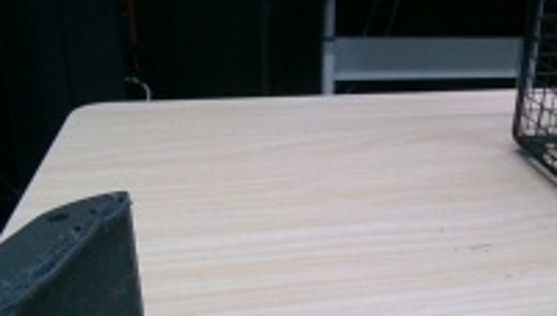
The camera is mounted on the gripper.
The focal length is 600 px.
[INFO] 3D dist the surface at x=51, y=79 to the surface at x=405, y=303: 119.1 cm
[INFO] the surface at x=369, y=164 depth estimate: 39.3 cm
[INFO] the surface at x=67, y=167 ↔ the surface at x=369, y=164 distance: 18.9 cm
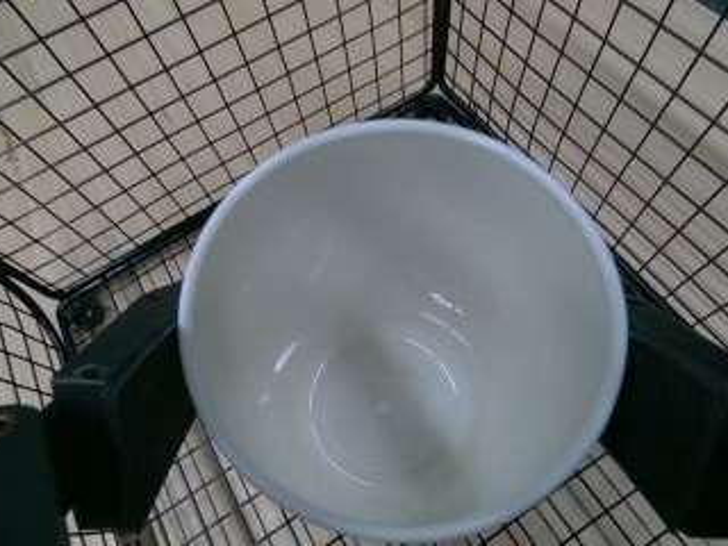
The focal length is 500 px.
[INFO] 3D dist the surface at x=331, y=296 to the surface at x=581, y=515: 12.2 cm
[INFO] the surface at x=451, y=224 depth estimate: 9.4 cm
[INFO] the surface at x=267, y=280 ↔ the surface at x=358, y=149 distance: 2.9 cm
